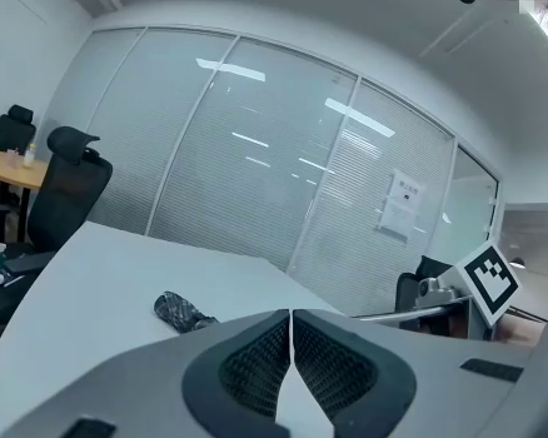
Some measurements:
**Is the spot at pixel (293, 51) at less than 0.6 m from the camera?**
nope

**Find the depth of the spot at pixel (370, 218). (in meters) Leave out the unit.**
1.30

**Work out how far the spot at pixel (259, 258) is from the spot at pixel (184, 199). (in meters) Leave out the unit.**
0.67

**Estimate how far from the lens the spot at pixel (259, 258) is. (in meters) Leave out the unit.**
1.21

